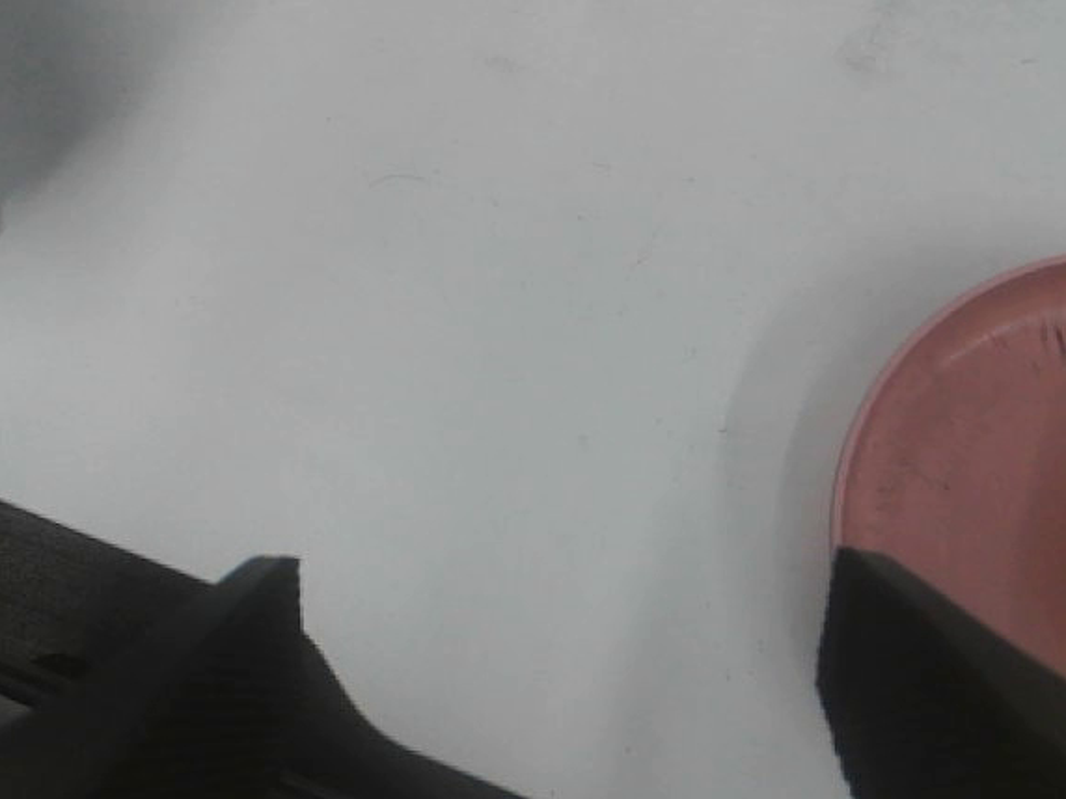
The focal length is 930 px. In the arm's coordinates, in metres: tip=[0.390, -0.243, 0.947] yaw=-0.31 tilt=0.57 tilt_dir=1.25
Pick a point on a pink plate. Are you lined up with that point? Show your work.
Pink plate: at (996, 438)
Going straight down, the gripper lands at: (543, 590)
Error right in the picture ≈ 0.157 m
Error up in the picture ≈ 0.053 m
Picture right, in the arm's axes = (cos(yaw), sin(yaw)) = (cos(-0.31), sin(-0.31)) = (0.952, -0.305)
Picture up, in the arm's axes = (-sin(yaw), cos(yaw)) = (0.305, 0.952)
Move = error right · picture right + error up · picture up = 0.157 · (0.952, -0.305) + 0.053 · (0.305, 0.952) = (0.166, 0.003) m
Goal = tip + move = (0.390, -0.243) + (0.166, 0.003) = (0.556, -0.240) m
Length of the move = √(0.166² + 0.003²) = 0.166 m
Lined up (within 0.02 m)? 0.166 ≥ 0.02, so no
